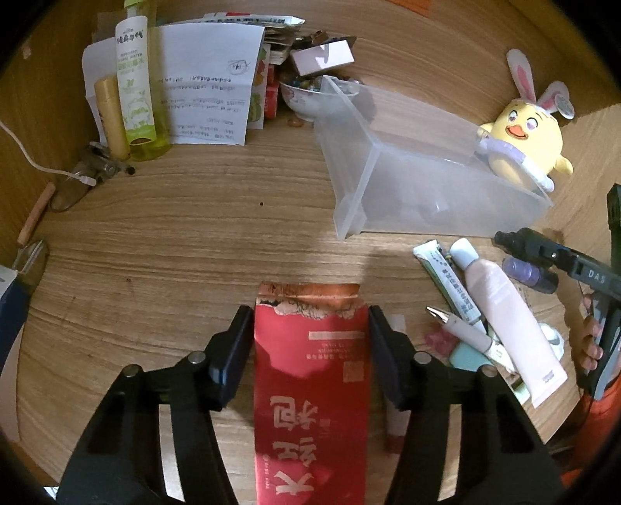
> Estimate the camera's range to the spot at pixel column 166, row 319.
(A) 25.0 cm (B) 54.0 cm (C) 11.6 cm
C
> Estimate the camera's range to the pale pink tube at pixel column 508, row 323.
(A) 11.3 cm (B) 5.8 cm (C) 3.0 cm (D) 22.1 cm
A
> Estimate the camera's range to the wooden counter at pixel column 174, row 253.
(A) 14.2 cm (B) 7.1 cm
A
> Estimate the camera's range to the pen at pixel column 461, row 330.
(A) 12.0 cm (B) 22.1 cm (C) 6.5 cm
A
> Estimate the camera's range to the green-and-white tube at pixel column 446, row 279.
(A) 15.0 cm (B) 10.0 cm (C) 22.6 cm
A
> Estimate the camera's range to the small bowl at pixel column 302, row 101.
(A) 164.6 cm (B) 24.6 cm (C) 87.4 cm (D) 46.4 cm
B
